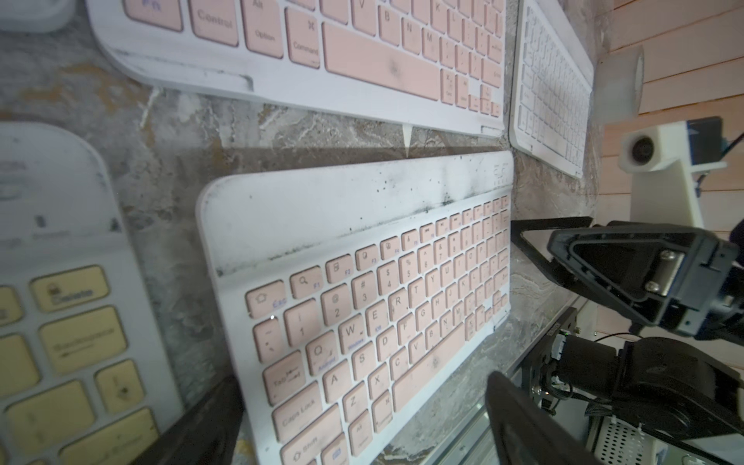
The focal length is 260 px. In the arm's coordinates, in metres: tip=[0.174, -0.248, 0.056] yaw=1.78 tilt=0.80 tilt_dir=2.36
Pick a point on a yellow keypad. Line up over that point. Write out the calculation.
Yellow keypad: at (71, 288)
Spot straight below the gripper: (318, 349)
Gap right in the picture ≈ -0.076 m
Gap up in the picture ≈ 0.039 m
Picture right, in the arm's axes = (cos(yaw), sin(yaw)) = (cos(1.78), sin(1.78)) = (-0.208, 0.978)
Picture up, in the arm's axes = (-sin(yaw), cos(yaw)) = (-0.978, -0.208)
Move = gap right × picture right + gap up × picture up = -0.076 × (-0.208, 0.978) + 0.039 × (-0.978, -0.208) = (-0.022, -0.082) m
Goal = tip + move = (0.174, -0.248) + (-0.022, -0.082) = (0.152, -0.330) m
Length of the move = √((-0.022)² + (-0.082)²) = 0.085 m
Lined up before moving (within 0.02 m)? 0.085 ≥ 0.02, so no
